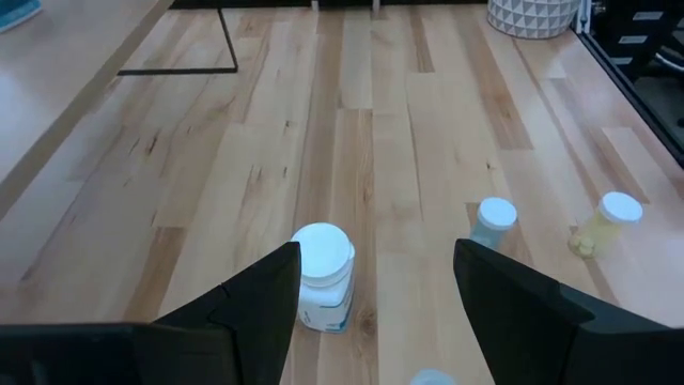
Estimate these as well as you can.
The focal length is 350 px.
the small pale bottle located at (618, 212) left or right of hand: right
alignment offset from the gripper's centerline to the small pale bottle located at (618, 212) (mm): 190 to the right, 42 down
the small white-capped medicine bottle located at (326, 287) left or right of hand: left
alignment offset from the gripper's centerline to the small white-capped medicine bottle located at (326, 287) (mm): 22 to the left, 68 down
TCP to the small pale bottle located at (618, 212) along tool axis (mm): 137
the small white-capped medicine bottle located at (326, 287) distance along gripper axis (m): 0.083
